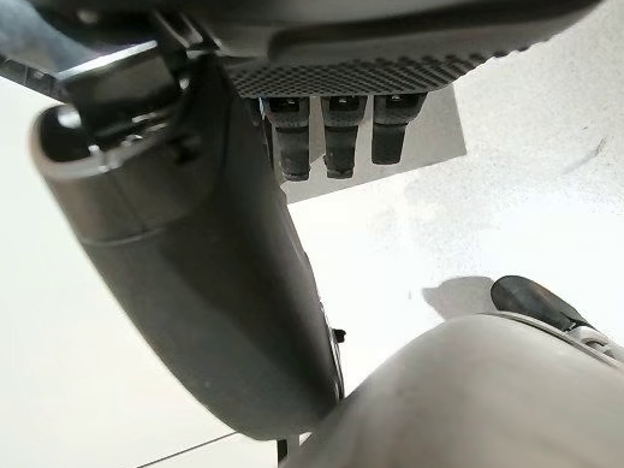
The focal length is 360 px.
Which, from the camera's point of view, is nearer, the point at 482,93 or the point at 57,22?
the point at 57,22

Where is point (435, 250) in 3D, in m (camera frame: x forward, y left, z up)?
(0.621, -0.211, -0.028)

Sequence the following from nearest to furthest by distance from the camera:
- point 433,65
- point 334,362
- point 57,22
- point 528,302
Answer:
point 57,22 → point 433,65 → point 334,362 → point 528,302

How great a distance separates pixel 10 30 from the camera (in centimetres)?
4.7

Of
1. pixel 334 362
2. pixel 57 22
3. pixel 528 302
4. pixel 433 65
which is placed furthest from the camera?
pixel 528 302

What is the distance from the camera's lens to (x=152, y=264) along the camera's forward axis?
57 millimetres

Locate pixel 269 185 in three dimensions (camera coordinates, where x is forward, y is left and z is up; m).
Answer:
(0.069, 0.008, 0.009)

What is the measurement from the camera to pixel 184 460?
488 mm

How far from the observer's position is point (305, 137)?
0.15 metres

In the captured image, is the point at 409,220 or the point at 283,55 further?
the point at 409,220

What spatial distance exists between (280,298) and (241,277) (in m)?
0.01

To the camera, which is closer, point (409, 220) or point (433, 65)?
point (433, 65)

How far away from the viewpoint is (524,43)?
62 millimetres

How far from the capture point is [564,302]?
1.697ft

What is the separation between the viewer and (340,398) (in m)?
0.14

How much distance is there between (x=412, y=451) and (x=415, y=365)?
28 millimetres

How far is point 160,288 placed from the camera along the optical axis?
6.0cm

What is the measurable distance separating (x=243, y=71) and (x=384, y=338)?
61.8 centimetres

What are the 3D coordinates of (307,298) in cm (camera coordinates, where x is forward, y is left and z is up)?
(8.1, 0.1, -1.4)

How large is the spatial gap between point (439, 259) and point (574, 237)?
189 mm

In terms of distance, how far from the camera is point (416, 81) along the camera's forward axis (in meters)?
0.08

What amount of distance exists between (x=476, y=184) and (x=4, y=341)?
0.66 meters

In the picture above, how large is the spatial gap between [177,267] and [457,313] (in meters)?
0.60
